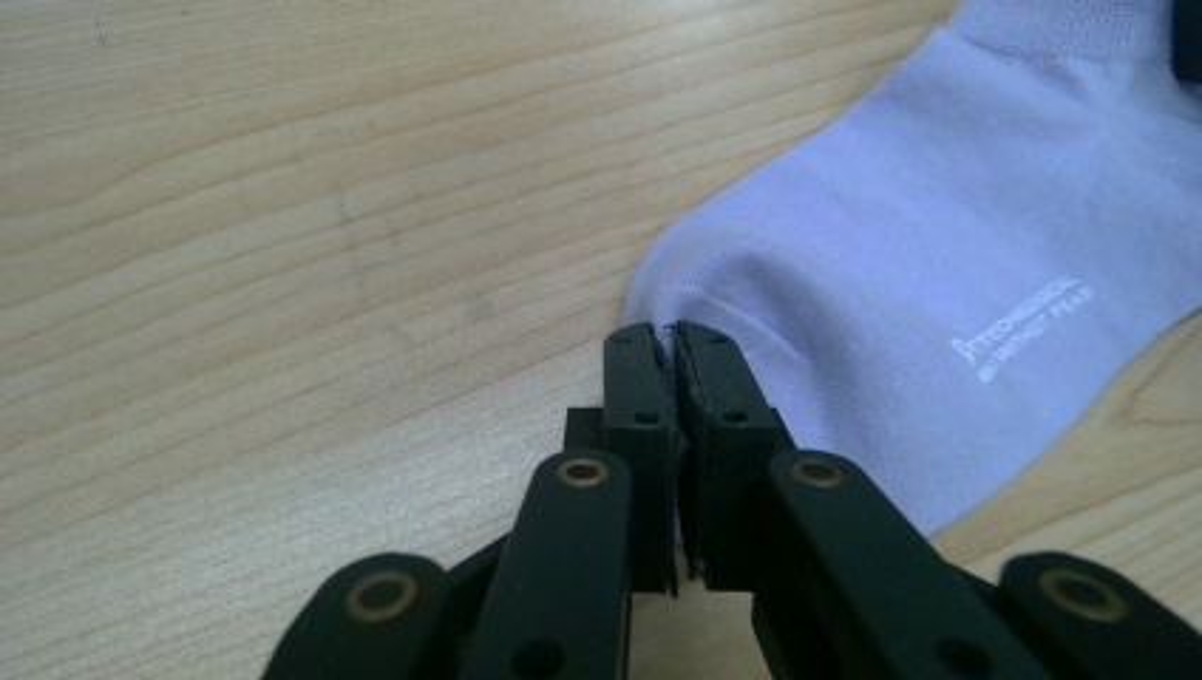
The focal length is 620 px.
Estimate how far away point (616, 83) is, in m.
0.15
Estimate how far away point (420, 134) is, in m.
0.14
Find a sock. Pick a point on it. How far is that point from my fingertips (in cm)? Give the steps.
Where the fingertips would meet: at (653, 381), depth ≈ 11.4 cm
Sock: at (939, 267), depth ≈ 13.3 cm
Forward = object depth − fingertip depth = 13.3 − 11.4 = 1.9 cm
Right of the fingertips ≈ 6.4 cm
Down from the fingertips ≈ -2.3 cm
Straight-line distance = √(forward² + right² + down²) = √(1.9² + 6.4² + (-2.3)²) = 7.1 cm
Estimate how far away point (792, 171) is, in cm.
14.1
